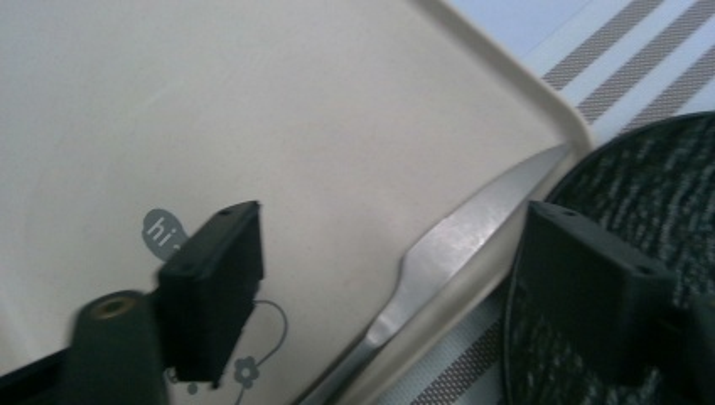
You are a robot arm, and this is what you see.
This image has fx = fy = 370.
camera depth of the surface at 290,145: 7.2in
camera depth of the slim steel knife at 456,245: 6.4in
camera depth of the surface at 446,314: 6.0in
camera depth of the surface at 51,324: 6.5in
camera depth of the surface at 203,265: 2.7in
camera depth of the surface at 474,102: 7.2in
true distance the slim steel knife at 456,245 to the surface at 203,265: 4.7in
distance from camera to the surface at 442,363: 6.0in
